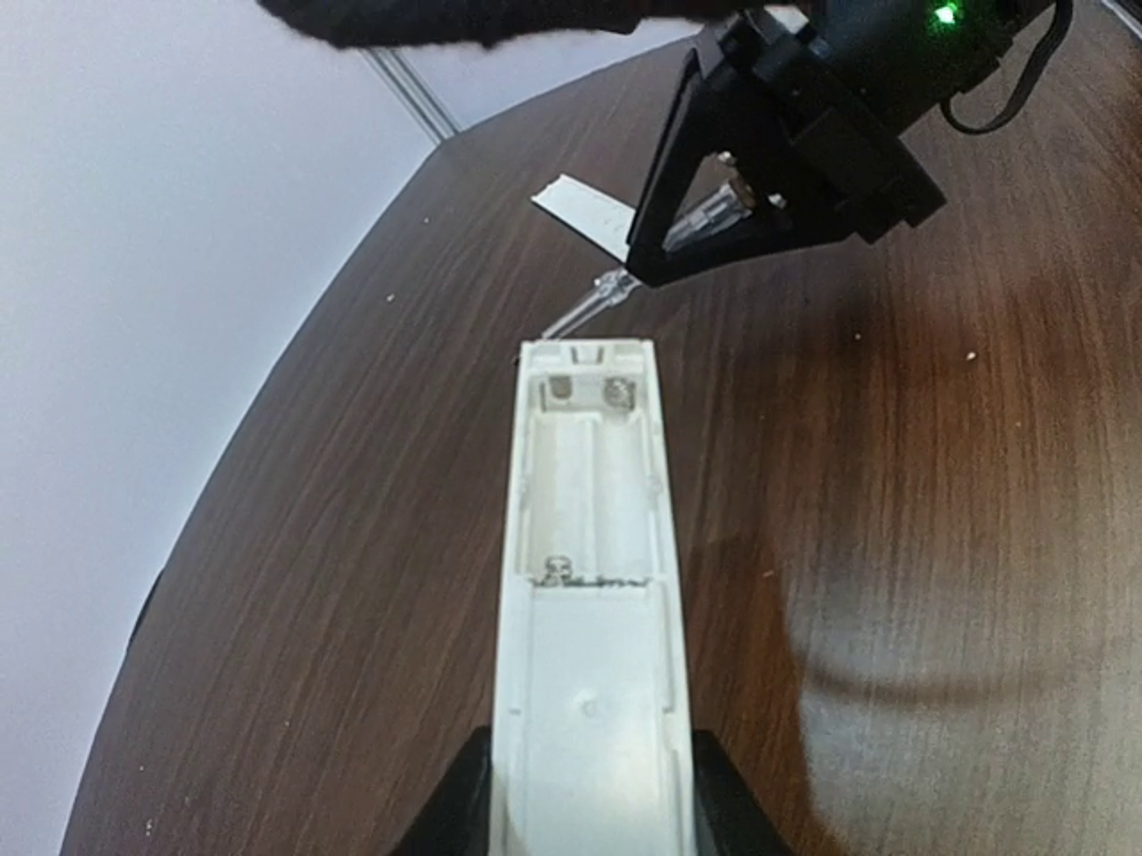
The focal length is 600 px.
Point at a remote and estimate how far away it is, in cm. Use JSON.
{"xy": [589, 687], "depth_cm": 8.4}
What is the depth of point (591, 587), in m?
0.10
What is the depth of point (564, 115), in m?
0.50
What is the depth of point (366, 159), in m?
0.62
